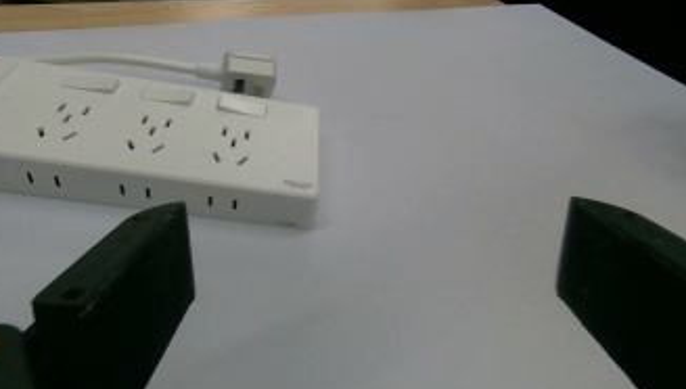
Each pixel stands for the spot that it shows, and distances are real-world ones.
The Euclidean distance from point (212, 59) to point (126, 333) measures 322 mm.
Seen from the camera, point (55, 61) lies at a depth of 287 mm.
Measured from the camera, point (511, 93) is 428 mm away.
